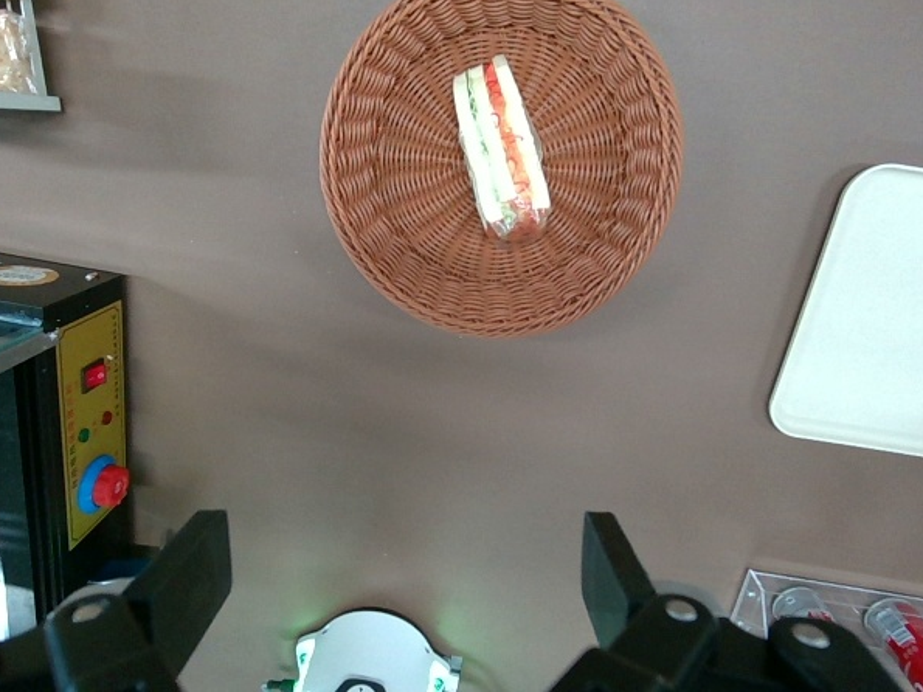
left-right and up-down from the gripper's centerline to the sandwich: 47 millimetres right, then 135 millimetres up
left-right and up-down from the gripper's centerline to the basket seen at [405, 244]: 31 millimetres left, then 63 millimetres up
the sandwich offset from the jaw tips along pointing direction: 304 millimetres
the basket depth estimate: 553 millimetres
